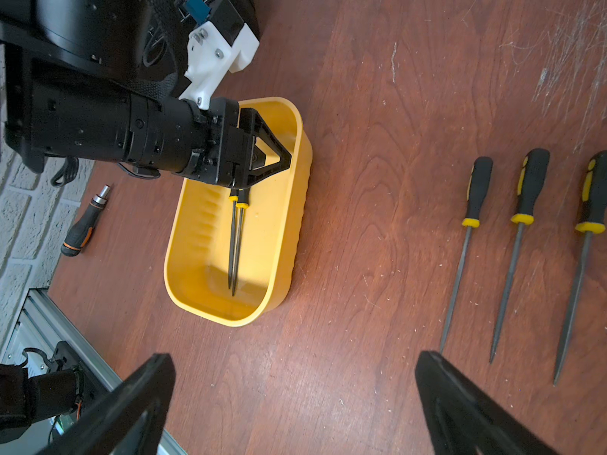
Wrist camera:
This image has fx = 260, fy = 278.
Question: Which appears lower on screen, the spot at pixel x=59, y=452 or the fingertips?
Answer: The spot at pixel x=59, y=452 is lower in the 2D image.

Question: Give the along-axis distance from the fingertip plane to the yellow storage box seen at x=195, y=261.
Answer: Close to 233 millimetres.

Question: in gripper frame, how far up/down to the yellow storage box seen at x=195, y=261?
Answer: It's 115 millimetres down.

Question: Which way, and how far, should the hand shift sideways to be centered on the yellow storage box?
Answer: Looks like 142 millimetres left.

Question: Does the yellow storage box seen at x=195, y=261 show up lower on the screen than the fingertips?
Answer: No.

